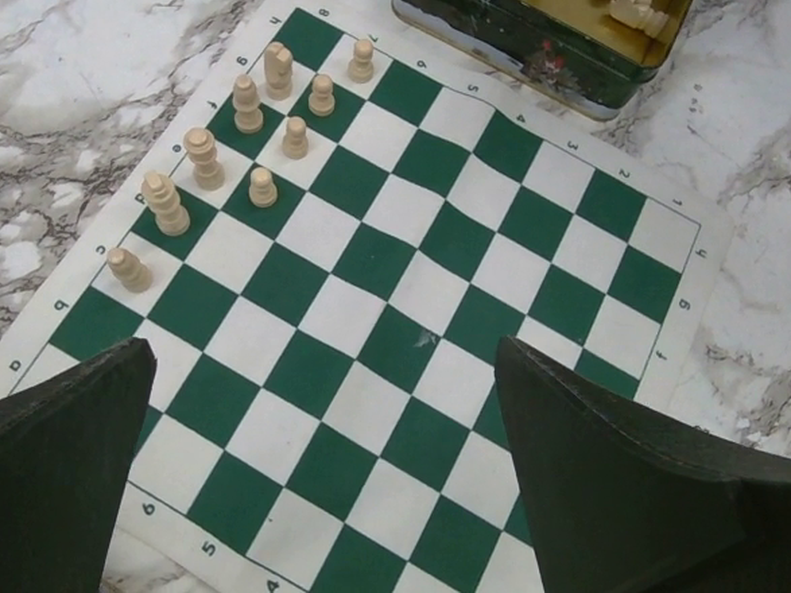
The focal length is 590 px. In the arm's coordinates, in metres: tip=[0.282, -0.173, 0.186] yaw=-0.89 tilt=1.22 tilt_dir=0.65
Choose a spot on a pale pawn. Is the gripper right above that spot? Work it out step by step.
Pale pawn: pixel (132, 272)
Spot straight below the gripper: (309, 421)
Error right in the picture ≈ -0.091 m
Error up in the picture ≈ 0.071 m
Picture right, in the arm's axes = (cos(yaw), sin(yaw)) = (cos(-0.89), sin(-0.89)) = (0.629, -0.777)
Picture up, in the arm's axes = (-sin(yaw), cos(yaw)) = (0.777, 0.629)
Move = error right × picture right + error up × picture up = -0.091 × (0.629, -0.777) + 0.071 × (0.777, 0.629) = (-0.002, 0.115) m
Target = tip + move = (0.282, -0.173) + (-0.002, 0.115) = (0.280, -0.058) m
Distance to move = √((-0.002)² + 0.115²) = 0.115 m
Lined up (within 0.02 m)? 0.115 ≥ 0.02, so no
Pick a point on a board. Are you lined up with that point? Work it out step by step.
Board: pixel (465, 228)
Spot straight below the gripper: (309, 421)
Error right in the picture ≈ 0.091 m
Error up in the picture ≈ 0.113 m
Picture right, in the arm's axes = (cos(yaw), sin(yaw)) = (cos(-0.89), sin(-0.89)) = (0.629, -0.777)
Picture up, in the arm's axes = (-sin(yaw), cos(yaw)) = (0.777, 0.629)
Move = error right × picture right + error up × picture up = 0.091 × (0.629, -0.777) + 0.113 × (0.777, 0.629) = (0.145, 0.000) m
Target = tip + move = (0.282, -0.173) + (0.145, 0.000) = (0.427, -0.173) m
Distance to move = √(0.145² + 0.000²) = 0.145 m
Lined up (within 0.02 m)? 0.145 ≥ 0.02, so no
